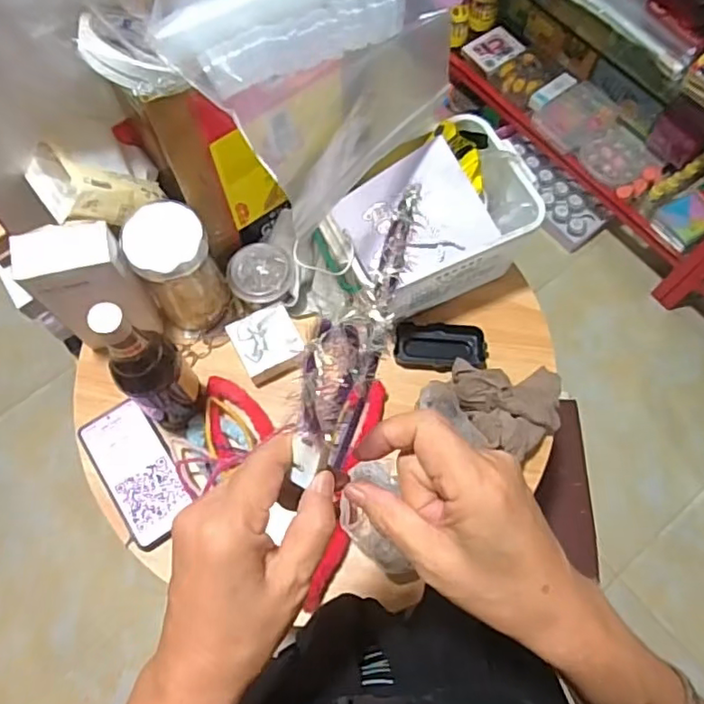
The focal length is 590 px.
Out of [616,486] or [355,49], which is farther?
[616,486]

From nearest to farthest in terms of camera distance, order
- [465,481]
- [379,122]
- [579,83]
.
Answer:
[465,481] → [379,122] → [579,83]

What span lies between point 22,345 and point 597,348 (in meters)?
1.374

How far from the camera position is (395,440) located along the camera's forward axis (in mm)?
286

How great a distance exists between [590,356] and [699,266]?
30.5cm

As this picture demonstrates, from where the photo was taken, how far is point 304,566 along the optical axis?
0.276 m

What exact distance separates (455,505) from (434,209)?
47.7 centimetres

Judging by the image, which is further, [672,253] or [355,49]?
[672,253]

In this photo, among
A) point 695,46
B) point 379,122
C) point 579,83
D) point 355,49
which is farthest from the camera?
point 579,83

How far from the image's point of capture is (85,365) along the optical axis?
0.721 metres

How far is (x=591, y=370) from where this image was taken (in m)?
1.359

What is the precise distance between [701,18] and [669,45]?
64 mm

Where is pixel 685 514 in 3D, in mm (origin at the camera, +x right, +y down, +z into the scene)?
(729, 356, 1285)

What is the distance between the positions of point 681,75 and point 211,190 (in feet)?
3.179

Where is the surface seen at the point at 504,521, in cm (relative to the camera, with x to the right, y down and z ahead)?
(6.8, 7.5, 26.0)

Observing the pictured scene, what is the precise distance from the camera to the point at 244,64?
48.8 cm

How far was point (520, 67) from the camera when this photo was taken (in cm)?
150.6

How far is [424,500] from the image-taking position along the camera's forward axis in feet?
0.966

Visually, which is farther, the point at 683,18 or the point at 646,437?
the point at 646,437

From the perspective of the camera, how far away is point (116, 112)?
63.0cm

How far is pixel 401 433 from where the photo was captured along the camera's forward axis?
0.284m

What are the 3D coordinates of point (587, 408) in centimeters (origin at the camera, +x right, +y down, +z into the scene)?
(54.1, 13.0, 135.1)

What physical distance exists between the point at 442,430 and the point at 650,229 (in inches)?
52.59
